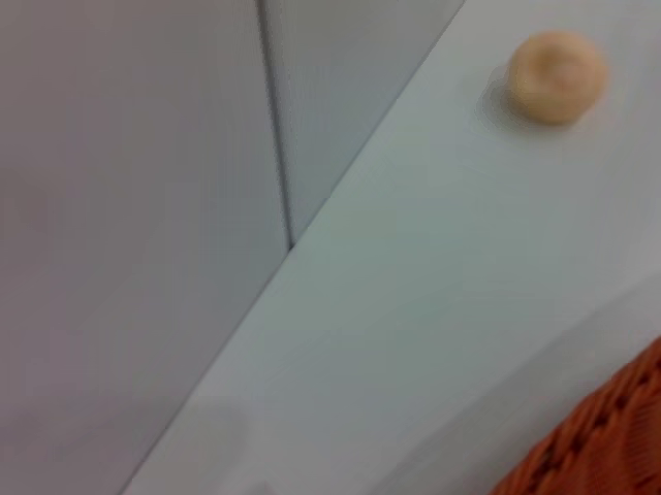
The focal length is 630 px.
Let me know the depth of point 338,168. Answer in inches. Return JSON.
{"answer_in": 15.6}
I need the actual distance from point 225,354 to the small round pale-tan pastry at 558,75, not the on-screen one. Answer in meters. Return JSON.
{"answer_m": 0.272}
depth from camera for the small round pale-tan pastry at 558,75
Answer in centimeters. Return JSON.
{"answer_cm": 40.7}
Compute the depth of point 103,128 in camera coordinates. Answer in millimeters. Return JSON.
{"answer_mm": 177}
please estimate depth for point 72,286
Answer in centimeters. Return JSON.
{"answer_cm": 19.9}
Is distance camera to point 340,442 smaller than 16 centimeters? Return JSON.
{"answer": false}
